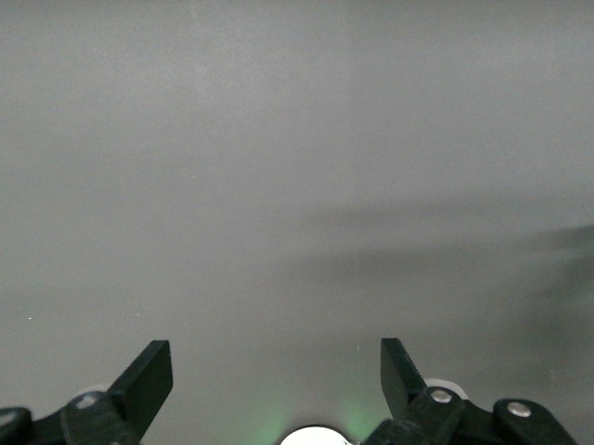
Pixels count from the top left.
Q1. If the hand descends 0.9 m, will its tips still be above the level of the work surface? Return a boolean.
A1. false

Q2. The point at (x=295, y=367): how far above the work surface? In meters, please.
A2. Measured up from the work surface, the point at (x=295, y=367) is at 0.00 m.

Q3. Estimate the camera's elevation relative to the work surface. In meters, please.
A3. The camera is 0.55 m above the work surface.

